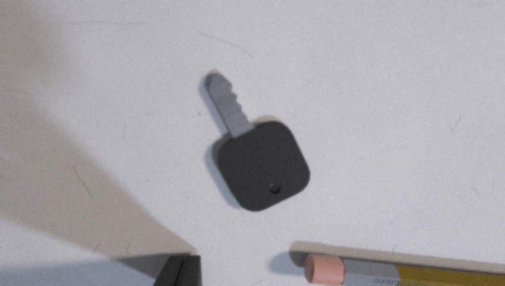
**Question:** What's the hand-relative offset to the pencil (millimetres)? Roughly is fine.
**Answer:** Right: 71 mm; up: 1 mm; back: 3 mm.

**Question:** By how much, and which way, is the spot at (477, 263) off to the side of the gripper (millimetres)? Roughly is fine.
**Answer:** Right: 110 mm.

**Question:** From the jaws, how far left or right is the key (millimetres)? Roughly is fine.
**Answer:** Right: 25 mm.

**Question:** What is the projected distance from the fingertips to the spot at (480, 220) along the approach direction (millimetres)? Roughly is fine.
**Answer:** 6 mm.

